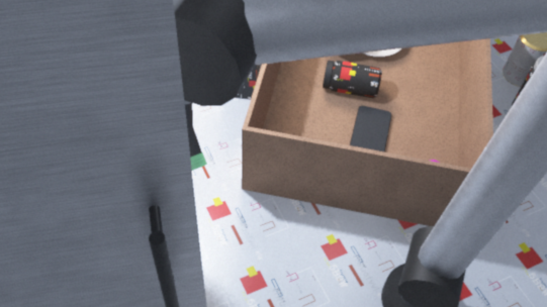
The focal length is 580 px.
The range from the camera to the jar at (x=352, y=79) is 117.5 cm.
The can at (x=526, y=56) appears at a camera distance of 120.2 cm.
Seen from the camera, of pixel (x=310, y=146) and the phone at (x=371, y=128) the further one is the phone at (x=371, y=128).
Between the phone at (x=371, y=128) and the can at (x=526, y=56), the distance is 36.0 cm.
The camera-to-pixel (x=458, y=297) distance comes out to 80.3 cm.
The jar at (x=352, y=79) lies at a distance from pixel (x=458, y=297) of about 51.9 cm.
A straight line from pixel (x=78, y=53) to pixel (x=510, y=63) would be 114.1 cm long.
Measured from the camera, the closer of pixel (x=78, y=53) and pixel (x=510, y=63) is pixel (x=78, y=53).
